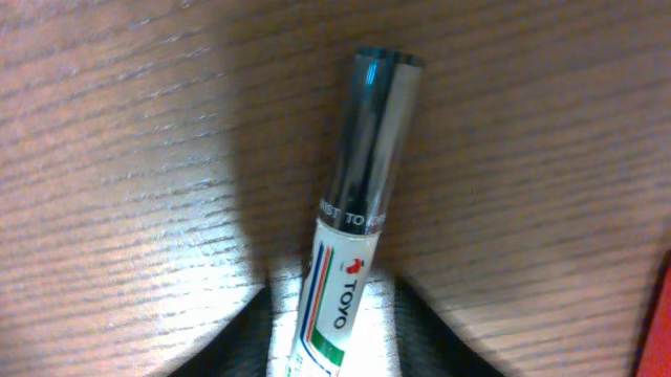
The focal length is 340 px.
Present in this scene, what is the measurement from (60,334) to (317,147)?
0.099 metres

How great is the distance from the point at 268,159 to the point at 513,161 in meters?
0.060

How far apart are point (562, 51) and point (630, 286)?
0.224 ft

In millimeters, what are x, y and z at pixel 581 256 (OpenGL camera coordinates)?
(67, -19, -91)

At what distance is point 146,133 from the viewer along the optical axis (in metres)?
0.083

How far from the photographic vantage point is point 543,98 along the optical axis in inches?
3.08

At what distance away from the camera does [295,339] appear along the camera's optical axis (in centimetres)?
8.8

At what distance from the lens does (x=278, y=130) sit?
0.082 metres

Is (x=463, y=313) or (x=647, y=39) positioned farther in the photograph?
(x=463, y=313)

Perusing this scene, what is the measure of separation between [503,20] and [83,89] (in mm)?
97

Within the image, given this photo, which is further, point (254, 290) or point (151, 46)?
point (254, 290)

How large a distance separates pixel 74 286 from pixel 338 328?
0.256 ft

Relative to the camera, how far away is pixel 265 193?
0.087 meters

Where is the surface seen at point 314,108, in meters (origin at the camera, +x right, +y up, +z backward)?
(-0.004, 0.019, -0.080)

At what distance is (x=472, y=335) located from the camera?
0.100 m

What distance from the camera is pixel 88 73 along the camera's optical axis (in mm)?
79

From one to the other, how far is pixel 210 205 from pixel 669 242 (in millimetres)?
121

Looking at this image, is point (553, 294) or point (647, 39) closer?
point (647, 39)

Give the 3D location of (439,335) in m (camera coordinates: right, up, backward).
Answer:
(0.020, -0.028, -0.063)

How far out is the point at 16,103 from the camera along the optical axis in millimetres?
81

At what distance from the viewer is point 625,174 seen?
0.083m
